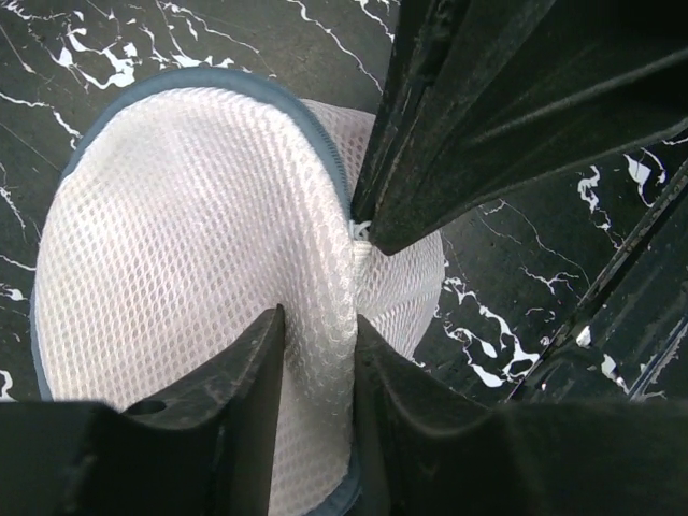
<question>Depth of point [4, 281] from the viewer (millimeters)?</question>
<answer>~240 mm</answer>
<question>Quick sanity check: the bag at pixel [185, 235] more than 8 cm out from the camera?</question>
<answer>yes</answer>
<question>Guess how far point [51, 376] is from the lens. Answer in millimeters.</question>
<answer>~175 mm</answer>
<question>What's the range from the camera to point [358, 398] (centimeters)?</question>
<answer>~10.6 cm</answer>
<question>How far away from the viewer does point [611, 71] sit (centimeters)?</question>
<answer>~9.7 cm</answer>
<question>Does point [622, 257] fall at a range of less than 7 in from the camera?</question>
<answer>no</answer>
